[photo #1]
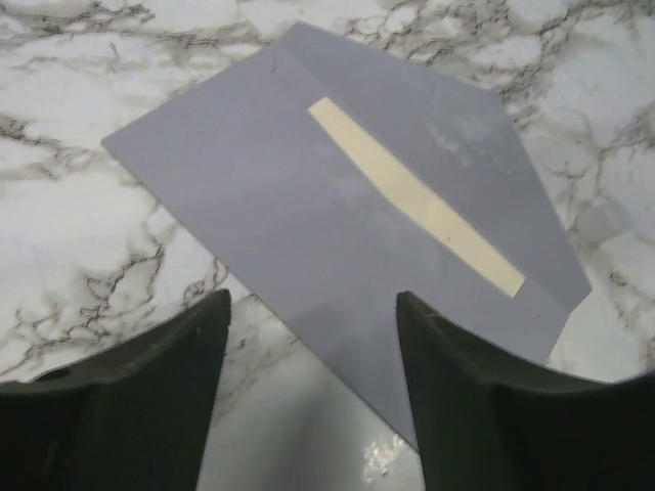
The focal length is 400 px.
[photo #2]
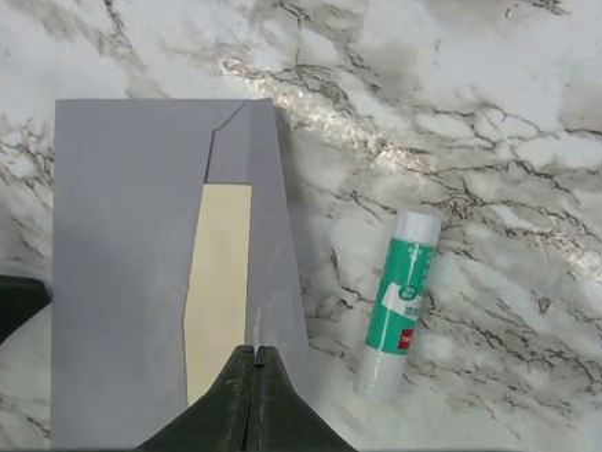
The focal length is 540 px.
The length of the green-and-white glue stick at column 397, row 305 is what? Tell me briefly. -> Around 82 millimeters long.
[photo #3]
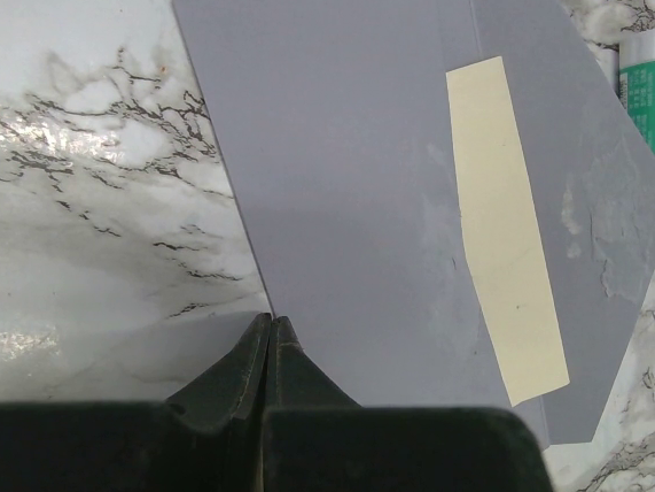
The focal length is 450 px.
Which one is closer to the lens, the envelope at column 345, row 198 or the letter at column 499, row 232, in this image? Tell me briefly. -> The envelope, it seems.
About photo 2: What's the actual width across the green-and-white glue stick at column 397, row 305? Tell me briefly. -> Roughly 18 millimeters.
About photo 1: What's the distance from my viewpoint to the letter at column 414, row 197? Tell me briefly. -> Depth: 212 millimeters.
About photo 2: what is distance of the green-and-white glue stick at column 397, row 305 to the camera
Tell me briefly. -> About 225 millimeters from the camera.
